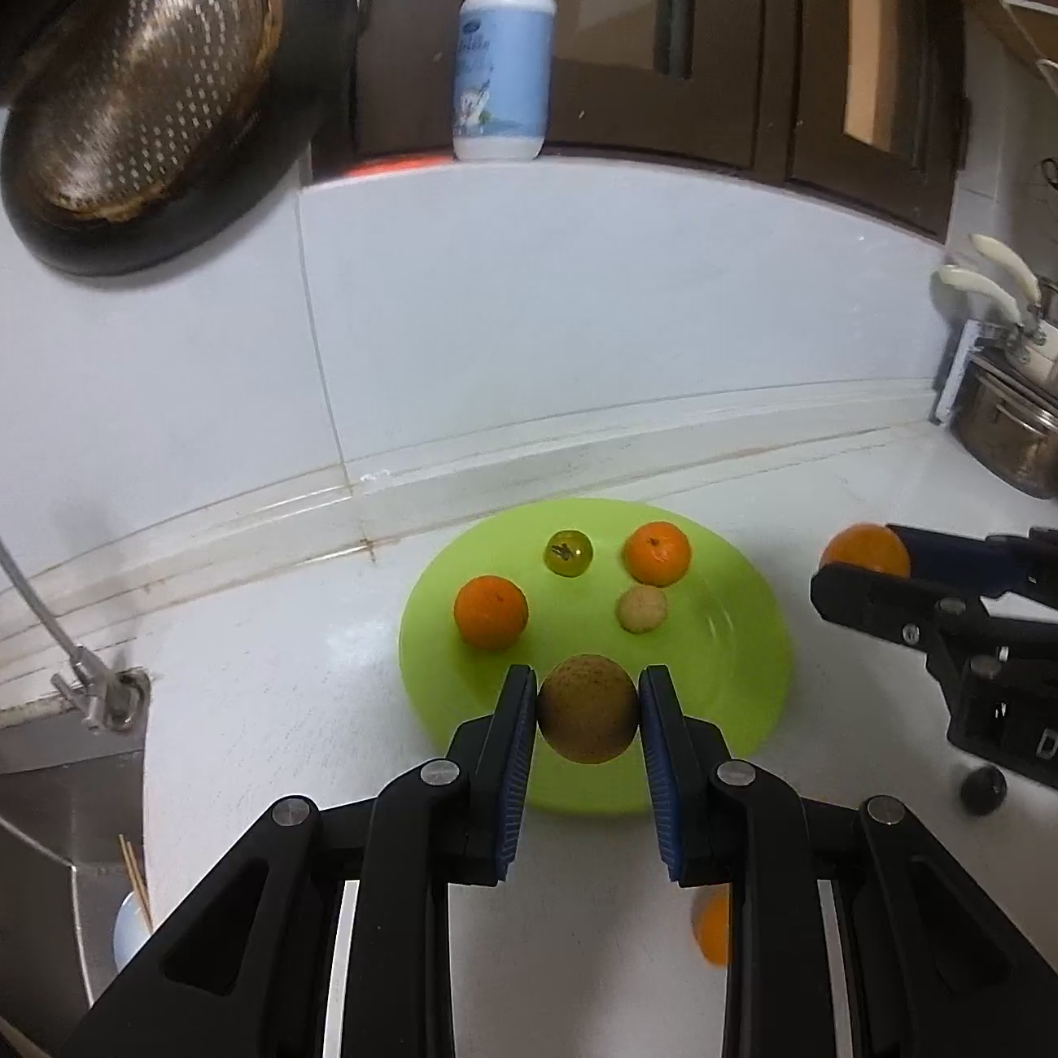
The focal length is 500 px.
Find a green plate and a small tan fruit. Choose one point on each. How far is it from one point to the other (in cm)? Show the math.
Green plate: pixel (723, 684), depth ~ 25.5 cm
Small tan fruit: pixel (642, 609), depth ~ 27.6 cm
Difference in the image plane ~ 5.8 cm
Depth difference = 27.6 - 25.5 = 2.1 cm
Straight-line distance = sqrt(difference in the image plane**2 + depth difference**2) = sqrt(5.8**2 + 2.1**2) = 6.2 cm
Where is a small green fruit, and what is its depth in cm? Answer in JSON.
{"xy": [566, 552], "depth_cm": 30.4}
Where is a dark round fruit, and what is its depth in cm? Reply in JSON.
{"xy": [984, 788], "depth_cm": 18.5}
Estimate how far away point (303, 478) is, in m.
0.297
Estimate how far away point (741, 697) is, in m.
0.245
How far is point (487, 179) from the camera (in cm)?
22.6
